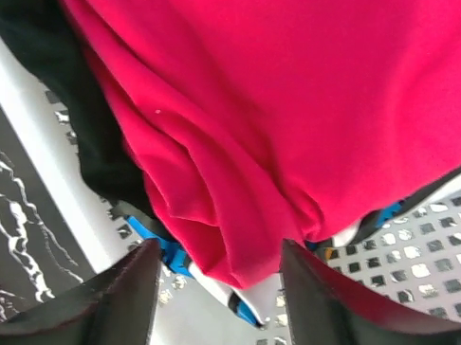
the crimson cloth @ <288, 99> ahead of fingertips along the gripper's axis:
6 cm.
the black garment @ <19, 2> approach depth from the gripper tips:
7 cm.
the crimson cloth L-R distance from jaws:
3 cm right.
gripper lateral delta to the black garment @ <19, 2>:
8 cm left.
